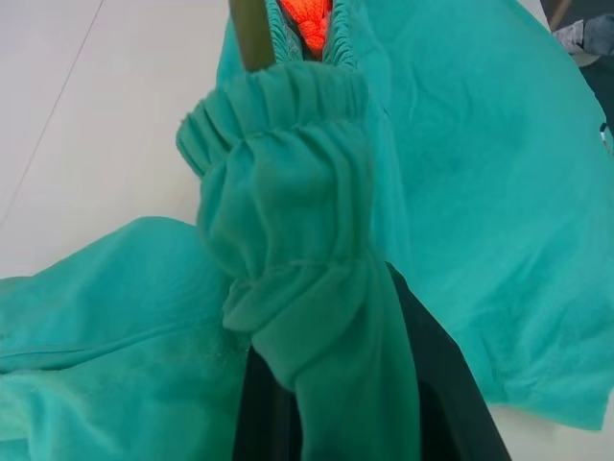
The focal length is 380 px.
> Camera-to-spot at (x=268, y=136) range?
About 0.063 meters.
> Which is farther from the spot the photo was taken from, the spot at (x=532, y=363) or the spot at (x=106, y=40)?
The spot at (x=106, y=40).
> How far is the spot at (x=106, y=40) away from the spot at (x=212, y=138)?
About 0.298 meters.
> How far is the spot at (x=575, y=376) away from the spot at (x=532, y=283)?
About 0.041 meters.
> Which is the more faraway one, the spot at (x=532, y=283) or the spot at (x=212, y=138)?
The spot at (x=532, y=283).
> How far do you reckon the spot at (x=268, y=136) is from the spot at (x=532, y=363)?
About 0.151 meters.
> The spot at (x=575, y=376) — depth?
About 0.151 meters.
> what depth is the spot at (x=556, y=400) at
About 0.151 meters.
